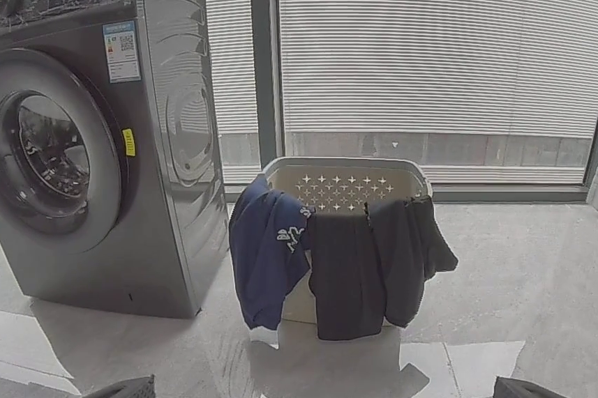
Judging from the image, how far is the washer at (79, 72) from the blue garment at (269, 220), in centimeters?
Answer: Around 48.1 cm, point to point.
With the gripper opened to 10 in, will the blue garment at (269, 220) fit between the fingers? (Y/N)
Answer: Y
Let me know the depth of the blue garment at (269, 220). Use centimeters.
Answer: About 71.4 cm from the camera.
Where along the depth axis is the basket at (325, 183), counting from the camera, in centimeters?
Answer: About 97.1 cm.
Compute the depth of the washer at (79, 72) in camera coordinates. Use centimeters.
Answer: I'd say 60.8 cm.
